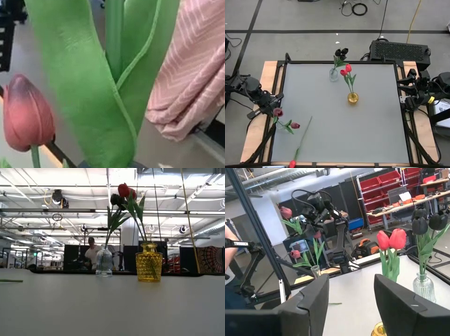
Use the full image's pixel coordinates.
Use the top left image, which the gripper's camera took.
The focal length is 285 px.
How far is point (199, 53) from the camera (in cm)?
185.2
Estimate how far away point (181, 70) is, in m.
1.98
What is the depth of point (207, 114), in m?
1.93
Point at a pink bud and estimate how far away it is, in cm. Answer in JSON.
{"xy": [27, 115], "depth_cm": 16.5}
